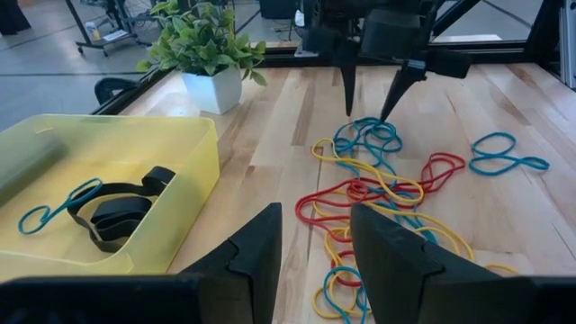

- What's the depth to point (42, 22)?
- roughly 387.4cm
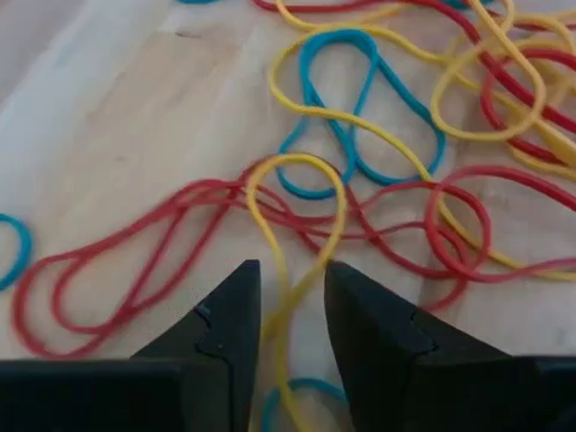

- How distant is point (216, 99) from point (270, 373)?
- roughly 9.9cm
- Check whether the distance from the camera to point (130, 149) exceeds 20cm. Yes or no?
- no
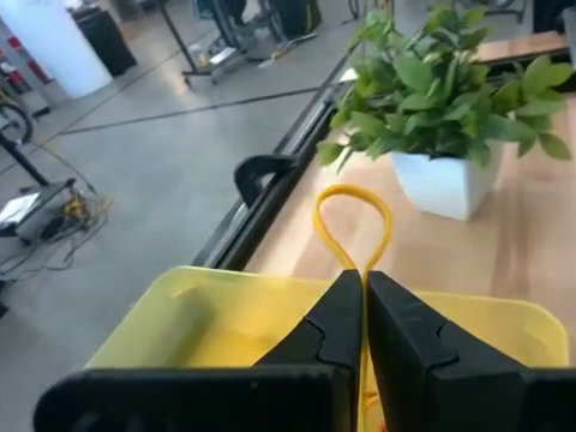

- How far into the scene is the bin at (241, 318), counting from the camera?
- roughly 29.8cm
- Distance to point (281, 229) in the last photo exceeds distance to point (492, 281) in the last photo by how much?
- roughly 13.7cm
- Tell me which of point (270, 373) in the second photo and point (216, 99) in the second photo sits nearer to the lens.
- point (270, 373) in the second photo
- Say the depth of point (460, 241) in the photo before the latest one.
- roughly 11.4cm
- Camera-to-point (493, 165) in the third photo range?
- roughly 28.2cm
